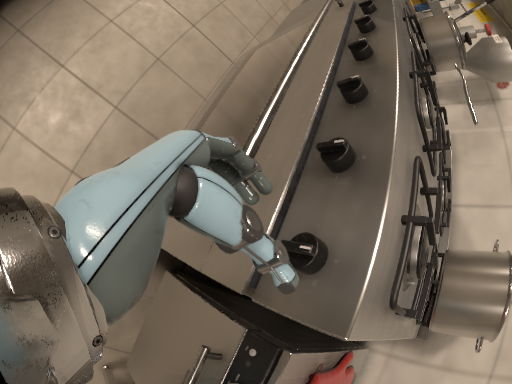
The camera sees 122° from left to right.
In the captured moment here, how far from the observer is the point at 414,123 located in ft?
1.098

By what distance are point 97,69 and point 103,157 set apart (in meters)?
0.363

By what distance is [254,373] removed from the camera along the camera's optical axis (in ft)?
1.241

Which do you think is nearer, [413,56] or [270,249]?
[270,249]

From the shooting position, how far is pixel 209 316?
0.552 m

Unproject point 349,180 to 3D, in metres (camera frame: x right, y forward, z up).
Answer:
(0.108, 0.261, 0.013)

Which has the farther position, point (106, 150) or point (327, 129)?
point (106, 150)

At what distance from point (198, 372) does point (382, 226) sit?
0.478 metres

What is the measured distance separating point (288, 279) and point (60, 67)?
1042 millimetres

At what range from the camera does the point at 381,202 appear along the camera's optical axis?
8.60 inches

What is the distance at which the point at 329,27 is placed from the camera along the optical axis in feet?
1.708

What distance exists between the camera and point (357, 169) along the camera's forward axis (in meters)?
0.261

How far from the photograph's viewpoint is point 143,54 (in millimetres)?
837

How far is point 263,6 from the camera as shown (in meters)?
1.304

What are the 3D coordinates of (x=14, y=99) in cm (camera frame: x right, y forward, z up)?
(-87.3, 50.0, 33.4)

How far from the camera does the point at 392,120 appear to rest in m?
0.258

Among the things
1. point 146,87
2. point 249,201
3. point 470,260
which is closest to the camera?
point 249,201

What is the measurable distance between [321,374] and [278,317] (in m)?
0.437

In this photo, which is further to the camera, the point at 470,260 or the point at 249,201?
the point at 470,260

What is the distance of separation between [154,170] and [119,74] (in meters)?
0.980

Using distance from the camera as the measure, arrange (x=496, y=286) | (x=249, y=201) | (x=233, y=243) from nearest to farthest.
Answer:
(x=233, y=243) < (x=249, y=201) < (x=496, y=286)

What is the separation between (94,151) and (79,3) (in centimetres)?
69.6

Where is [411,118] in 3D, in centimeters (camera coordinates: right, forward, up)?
(25.2, 31.9, 11.9)
